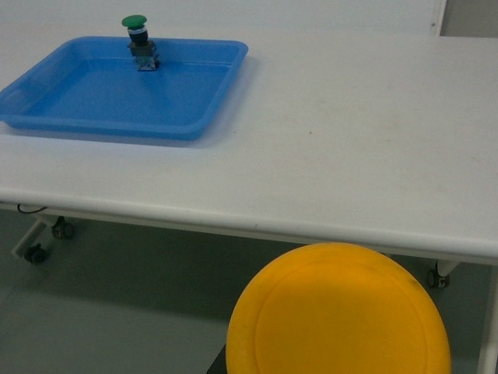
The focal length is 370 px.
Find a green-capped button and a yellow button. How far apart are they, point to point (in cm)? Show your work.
Green-capped button: pixel (133, 22), depth ≈ 55.8 cm
Yellow button: pixel (338, 349), depth ≈ 6.5 cm
Offset in the image plane ≈ 41.4 cm
Depth offset = 55.8 - 6.5 = 49.3 cm
Total distance = sqrt(offset in the image plane^2 + depth offset^2) = sqrt(41.4^2 + 49.3^2) = 64.4 cm
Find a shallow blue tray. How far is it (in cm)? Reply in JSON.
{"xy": [88, 87], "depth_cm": 58.5}
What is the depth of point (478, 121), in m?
0.493
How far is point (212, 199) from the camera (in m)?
0.412
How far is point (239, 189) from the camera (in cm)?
42.1
